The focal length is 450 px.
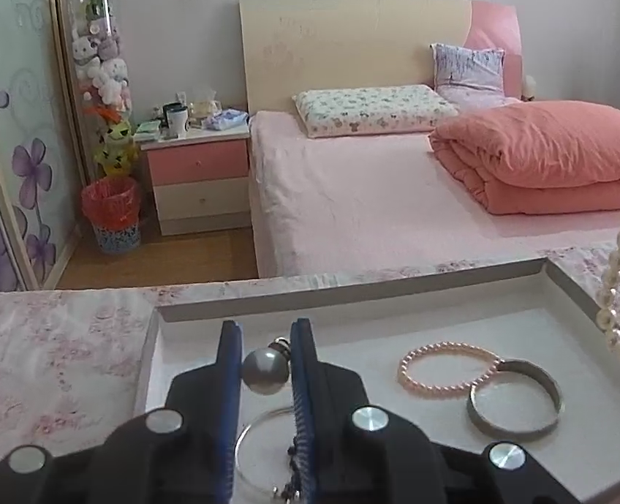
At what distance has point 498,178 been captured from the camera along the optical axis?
1.127 meters

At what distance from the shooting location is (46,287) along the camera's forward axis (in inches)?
62.08

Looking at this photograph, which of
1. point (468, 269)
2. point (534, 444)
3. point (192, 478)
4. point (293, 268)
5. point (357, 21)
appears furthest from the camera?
point (357, 21)

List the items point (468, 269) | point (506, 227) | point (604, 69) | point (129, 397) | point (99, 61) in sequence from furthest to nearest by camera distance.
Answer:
point (604, 69) > point (99, 61) > point (506, 227) > point (468, 269) > point (129, 397)

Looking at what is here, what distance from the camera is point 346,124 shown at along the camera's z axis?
171.5 cm

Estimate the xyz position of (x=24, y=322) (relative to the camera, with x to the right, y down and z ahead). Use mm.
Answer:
(-250, 67, 336)

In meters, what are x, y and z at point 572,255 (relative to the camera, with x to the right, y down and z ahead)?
(0.279, 0.008, 0.418)

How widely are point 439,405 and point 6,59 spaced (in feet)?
5.743

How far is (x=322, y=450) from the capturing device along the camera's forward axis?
0.073 metres

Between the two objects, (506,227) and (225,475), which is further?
(506,227)

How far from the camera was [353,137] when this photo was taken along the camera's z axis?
5.612 ft

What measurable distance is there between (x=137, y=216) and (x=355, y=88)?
119.3 cm

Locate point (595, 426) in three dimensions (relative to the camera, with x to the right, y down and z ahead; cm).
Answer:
(19.0, 11.6, 23.6)

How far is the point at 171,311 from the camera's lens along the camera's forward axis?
0.312 meters

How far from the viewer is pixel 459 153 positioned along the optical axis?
1400mm

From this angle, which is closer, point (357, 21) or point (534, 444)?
point (534, 444)

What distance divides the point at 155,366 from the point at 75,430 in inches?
2.80

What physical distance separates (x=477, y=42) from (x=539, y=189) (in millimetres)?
1324

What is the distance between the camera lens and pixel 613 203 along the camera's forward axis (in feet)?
3.726

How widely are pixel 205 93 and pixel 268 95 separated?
0.315 meters

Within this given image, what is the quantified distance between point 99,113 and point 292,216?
1.202 meters

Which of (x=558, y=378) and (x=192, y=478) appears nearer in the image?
(x=192, y=478)

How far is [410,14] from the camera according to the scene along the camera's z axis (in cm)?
195.0
